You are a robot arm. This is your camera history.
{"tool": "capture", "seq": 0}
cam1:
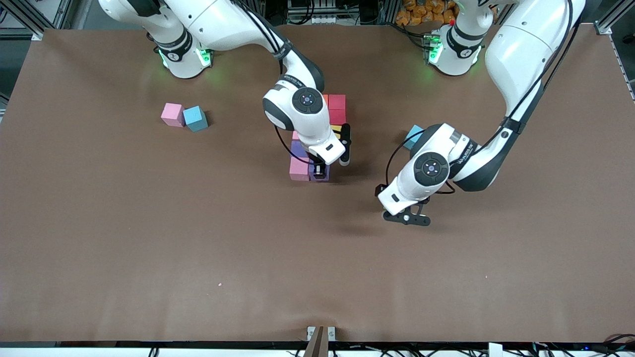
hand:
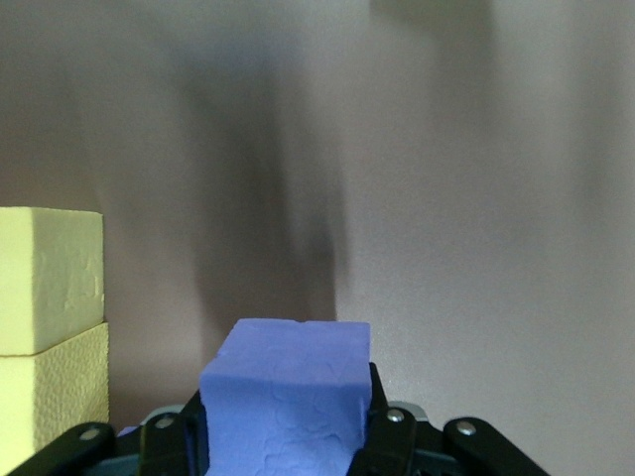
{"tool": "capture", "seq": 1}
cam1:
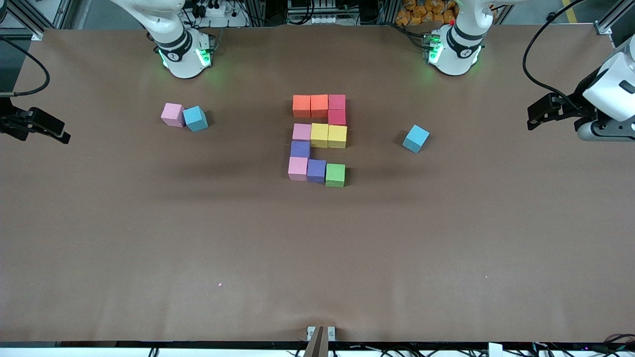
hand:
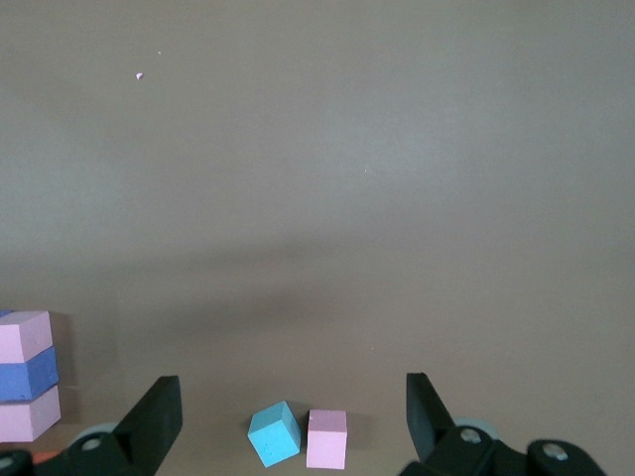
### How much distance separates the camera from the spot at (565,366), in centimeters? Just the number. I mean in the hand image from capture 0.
23.1

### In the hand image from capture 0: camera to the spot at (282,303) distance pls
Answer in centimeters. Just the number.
22.3

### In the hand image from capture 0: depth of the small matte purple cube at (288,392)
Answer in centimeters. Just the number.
11.9

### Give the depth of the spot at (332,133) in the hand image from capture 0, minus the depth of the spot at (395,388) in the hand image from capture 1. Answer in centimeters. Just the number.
-40.4

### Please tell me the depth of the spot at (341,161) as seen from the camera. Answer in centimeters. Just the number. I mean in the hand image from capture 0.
22.2

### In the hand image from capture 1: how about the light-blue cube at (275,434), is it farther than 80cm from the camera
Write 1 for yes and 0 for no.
0

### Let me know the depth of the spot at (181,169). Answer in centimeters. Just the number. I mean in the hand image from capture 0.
21.8

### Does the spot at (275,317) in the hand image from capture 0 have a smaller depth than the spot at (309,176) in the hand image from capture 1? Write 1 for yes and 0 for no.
1

